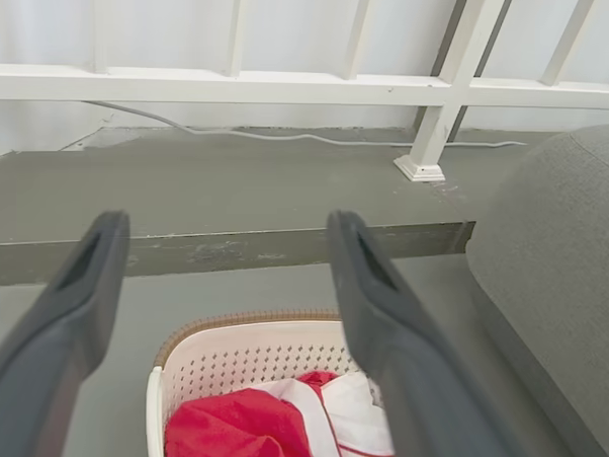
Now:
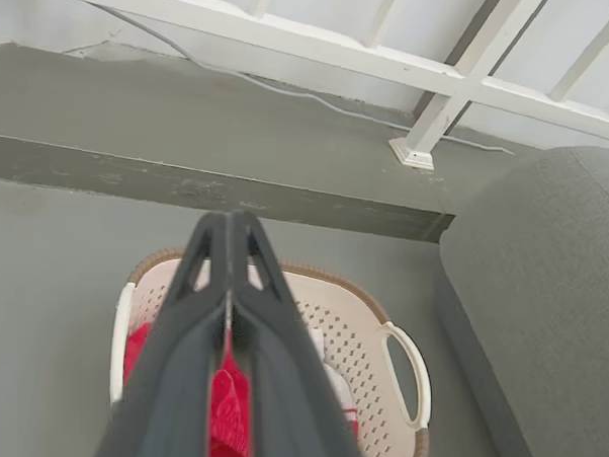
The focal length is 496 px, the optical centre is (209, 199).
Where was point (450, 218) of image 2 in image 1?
[472, 225]
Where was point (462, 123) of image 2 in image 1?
[465, 126]
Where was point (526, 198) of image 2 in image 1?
[538, 192]
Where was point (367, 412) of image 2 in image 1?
hidden
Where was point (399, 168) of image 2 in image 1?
[409, 186]
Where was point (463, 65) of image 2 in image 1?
[447, 73]
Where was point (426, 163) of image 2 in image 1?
[436, 175]
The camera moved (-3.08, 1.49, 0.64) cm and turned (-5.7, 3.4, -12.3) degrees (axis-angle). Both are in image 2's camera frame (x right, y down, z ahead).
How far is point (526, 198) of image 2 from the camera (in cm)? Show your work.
Match in image 1: (538, 192)
Lens distortion: small
Without the rotation = (538, 192) rotated by (5.7, -3.4, 12.3) degrees = (497, 209)
Shift in x = 497 − 526 = -29 px
Pixels from centre = 497 − 209 = 288 px
Depth = (focal length × move right − pixels from centre × move ahead) / shift = (496 × (-3.08) − 288 × 0.64) / (-29) = (-1527.68 − 184.32) / (-29) = -1712 / (-29) = 59.0 cm
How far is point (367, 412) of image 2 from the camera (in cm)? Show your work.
Match in image 1: hidden, so can't triangulate
Estimated depth ≈ 52.0 cm
